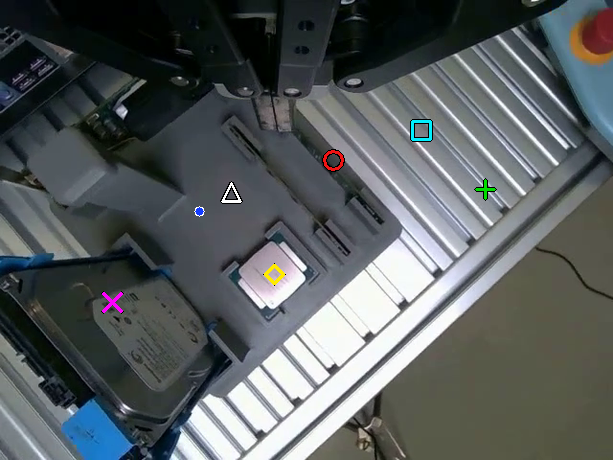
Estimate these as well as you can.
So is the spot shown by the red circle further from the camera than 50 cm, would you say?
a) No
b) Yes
a) No

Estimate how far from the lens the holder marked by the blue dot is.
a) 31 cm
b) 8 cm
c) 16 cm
a) 31 cm

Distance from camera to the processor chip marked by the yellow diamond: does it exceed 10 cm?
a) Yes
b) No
a) Yes

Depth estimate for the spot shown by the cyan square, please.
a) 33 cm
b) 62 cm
a) 33 cm

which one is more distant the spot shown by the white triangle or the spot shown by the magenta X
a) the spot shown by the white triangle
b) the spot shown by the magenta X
a) the spot shown by the white triangle

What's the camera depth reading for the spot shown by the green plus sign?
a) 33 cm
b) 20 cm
a) 33 cm

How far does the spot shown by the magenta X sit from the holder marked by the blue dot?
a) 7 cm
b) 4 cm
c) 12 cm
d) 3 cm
c) 12 cm

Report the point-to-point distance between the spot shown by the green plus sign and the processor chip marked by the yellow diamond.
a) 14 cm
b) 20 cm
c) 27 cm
b) 20 cm

